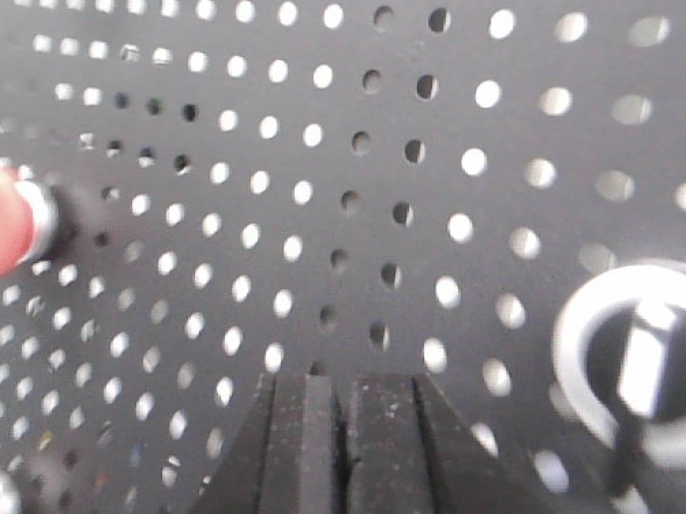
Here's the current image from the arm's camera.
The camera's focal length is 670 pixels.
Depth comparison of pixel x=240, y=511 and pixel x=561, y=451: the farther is pixel x=561, y=451.
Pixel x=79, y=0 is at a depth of 23.9 centimeters.
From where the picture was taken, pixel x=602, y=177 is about 15.1 centimeters away.
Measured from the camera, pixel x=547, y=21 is 15.5 centimeters away.
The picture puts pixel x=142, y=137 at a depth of 22.5 centimeters.
